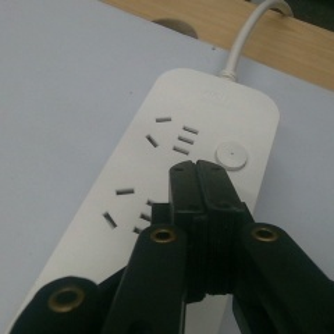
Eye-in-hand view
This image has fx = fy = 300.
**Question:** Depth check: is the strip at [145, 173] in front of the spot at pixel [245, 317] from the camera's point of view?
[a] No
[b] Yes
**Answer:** [a] No

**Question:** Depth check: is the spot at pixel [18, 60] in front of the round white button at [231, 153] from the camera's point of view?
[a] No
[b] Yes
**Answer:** [a] No

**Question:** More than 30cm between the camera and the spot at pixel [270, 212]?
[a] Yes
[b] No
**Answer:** [b] No

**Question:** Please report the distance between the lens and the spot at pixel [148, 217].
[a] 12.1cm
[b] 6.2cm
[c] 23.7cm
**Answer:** [a] 12.1cm

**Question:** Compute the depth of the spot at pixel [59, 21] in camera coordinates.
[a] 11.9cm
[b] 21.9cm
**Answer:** [b] 21.9cm

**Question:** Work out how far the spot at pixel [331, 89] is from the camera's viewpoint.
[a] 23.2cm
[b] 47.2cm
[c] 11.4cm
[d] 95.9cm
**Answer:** [a] 23.2cm

